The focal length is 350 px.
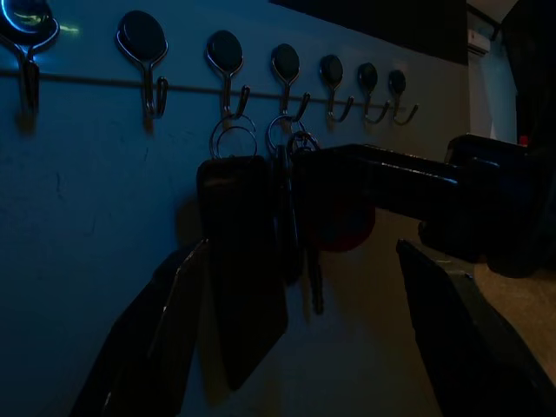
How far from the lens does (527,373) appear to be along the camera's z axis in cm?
6.0

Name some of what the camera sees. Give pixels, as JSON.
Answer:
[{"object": "tag", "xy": [244, 261]}]

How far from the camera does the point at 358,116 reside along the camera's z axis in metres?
0.242

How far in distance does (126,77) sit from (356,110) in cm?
16.0

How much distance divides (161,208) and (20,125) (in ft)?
0.172

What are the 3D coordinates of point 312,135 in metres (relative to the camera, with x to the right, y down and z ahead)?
(0.020, -0.044, 0.204)

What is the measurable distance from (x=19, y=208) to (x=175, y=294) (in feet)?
0.208

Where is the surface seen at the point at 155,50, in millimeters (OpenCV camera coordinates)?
(-46, -59, 129)

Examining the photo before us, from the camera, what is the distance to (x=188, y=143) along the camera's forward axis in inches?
5.73

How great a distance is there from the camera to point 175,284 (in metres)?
0.081

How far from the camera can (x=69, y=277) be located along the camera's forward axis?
0.114 m

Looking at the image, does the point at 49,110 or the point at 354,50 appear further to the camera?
the point at 354,50

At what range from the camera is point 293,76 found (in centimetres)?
18.8

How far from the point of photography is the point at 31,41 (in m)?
0.102

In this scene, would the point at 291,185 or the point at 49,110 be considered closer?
the point at 49,110

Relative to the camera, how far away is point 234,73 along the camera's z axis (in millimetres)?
159

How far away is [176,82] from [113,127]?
1.28 inches

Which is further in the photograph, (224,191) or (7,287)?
(224,191)
